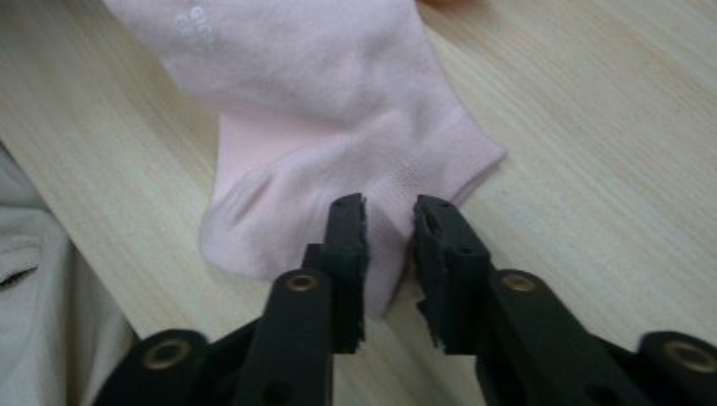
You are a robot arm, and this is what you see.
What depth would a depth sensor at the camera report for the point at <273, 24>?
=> Roughly 101 millimeters.
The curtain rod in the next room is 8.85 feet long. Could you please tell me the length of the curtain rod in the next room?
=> 8.85 feet
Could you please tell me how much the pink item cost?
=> I'm sorry, but the photo doesn't show how much it cost.
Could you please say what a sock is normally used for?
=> Covering and warming a foot
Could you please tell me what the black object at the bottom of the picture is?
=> A robotic gripper
